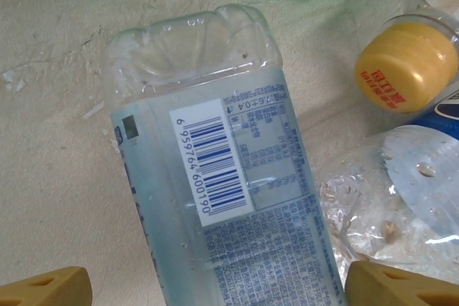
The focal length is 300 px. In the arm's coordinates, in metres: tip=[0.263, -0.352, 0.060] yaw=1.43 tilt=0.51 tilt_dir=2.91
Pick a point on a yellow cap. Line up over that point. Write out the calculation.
Yellow cap: pixel (394, 72)
Where the gripper would land: (215, 277)
Gap right in the image ≈ 0.061 m
Gap up in the image ≈ 0.067 m
Image right, in the arm's axes = (cos(yaw), sin(yaw)) = (cos(1.43), sin(1.43)) = (0.140, 0.990)
Image up, in the arm's axes = (-sin(yaw), cos(yaw)) = (-0.990, 0.140)
Move = gap right * image right + gap up * image up = 0.061 * (0.140, 0.990) + 0.067 * (-0.990, 0.140) = (-0.058, 0.070) m
Goal = tip + move = (0.263, -0.352) + (-0.058, 0.070) = (0.205, -0.282) m
Distance to move = sqrt((-0.058)^2 + 0.070^2) = 0.091 m
Lined up to begin with (within 0.02 m)? 0.091 >= 0.02, so no
